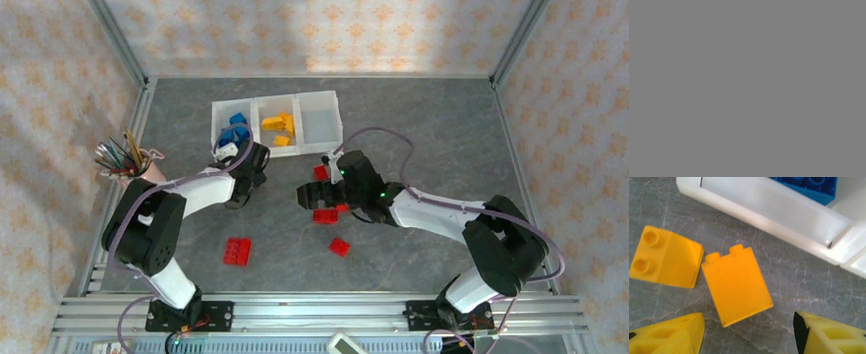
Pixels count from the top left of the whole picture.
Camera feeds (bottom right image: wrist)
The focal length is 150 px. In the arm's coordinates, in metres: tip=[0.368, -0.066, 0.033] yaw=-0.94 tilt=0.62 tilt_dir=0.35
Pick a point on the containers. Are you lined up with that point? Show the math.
Containers: at (777, 207)
Going straight down, the gripper lands at: (742, 313)
Error right in the picture ~ 0.015 m
Error up in the picture ~ 0.067 m
Picture right, in the arm's axes = (cos(yaw), sin(yaw)) = (cos(-0.94), sin(-0.94)) = (0.590, -0.808)
Picture up, in the arm's axes = (-sin(yaw), cos(yaw)) = (0.808, 0.590)
Move = error right * picture right + error up * picture up = 0.015 * (0.590, -0.808) + 0.067 * (0.808, 0.590) = (0.063, 0.027) m
Goal = tip + move = (0.368, -0.066) + (0.063, 0.027) = (0.431, -0.039) m
Distance to move = sqrt(0.063**2 + 0.027**2) = 0.069 m
Lined up (within 0.02 m)? 0.069 >= 0.02, so no
